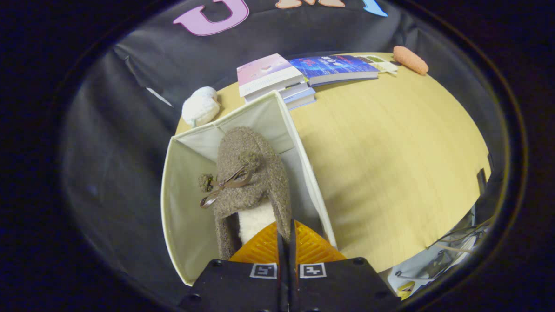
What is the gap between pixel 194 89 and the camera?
63.9cm

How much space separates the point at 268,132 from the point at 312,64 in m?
0.326

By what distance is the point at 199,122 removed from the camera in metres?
0.442

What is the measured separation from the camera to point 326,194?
25.2 cm

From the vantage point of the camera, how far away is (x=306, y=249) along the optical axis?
0.282ft

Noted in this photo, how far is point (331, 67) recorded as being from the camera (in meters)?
0.354

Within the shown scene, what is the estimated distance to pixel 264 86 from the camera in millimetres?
321

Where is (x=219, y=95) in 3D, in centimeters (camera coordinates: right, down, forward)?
(-25.6, -30.6, 58.4)

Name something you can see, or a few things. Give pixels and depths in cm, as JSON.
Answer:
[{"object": "fuzzy grey-brown slipper shoe", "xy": [253, 178], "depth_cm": 14.0}, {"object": "white fluffy knitted shoe", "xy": [200, 106], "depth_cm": 40.9}, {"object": "blue-covered book", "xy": [337, 69], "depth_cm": 34.4}, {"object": "pale wooden table", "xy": [396, 169], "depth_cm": 22.4}, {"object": "open cream fabric storage box", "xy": [183, 215], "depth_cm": 17.7}]

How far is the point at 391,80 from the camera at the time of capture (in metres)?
0.346

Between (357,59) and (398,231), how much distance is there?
1.980 ft

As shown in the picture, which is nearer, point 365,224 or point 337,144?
point 365,224

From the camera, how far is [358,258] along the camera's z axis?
5.8cm

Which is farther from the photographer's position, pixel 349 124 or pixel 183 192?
pixel 349 124

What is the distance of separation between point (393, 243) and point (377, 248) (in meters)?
0.030

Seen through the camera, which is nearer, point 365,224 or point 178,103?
point 365,224

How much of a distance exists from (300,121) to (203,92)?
1.162 feet

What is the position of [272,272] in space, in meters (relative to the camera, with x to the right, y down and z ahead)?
(-0.004, 0.068, 0.057)
